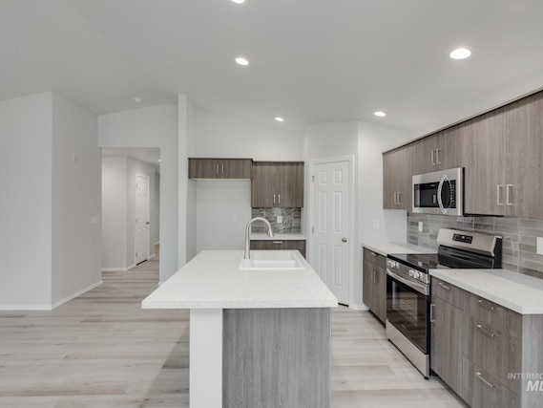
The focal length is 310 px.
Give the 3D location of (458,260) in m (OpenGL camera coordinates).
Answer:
(1.65, -0.50, -2.77)

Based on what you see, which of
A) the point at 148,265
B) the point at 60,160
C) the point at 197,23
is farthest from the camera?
the point at 148,265

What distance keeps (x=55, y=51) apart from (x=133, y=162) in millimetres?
3906

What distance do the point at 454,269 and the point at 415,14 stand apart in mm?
1810

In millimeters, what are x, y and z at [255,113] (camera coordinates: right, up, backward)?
(-246, 1367, -4748)

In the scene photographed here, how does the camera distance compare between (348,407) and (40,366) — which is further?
(40,366)

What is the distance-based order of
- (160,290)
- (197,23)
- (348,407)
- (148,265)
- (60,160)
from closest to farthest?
(160,290) → (348,407) → (197,23) → (60,160) → (148,265)

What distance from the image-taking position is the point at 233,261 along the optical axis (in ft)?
8.97

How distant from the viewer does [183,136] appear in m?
4.72

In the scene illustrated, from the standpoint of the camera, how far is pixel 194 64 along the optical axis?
343cm

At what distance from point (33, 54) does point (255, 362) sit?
145 inches

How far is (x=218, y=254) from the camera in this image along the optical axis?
3.10 meters

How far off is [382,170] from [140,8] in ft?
10.3

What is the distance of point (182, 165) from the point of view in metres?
4.69

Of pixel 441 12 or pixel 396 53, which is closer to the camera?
pixel 441 12

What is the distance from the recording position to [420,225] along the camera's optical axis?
3750mm

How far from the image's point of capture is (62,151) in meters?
4.31

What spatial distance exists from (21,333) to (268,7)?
3989 mm

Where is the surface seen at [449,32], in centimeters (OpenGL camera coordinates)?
(112, 108, -199)

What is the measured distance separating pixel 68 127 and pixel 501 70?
5.02 meters

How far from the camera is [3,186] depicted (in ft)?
13.3

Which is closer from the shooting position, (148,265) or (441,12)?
(441,12)

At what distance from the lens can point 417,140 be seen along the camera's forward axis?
321 cm
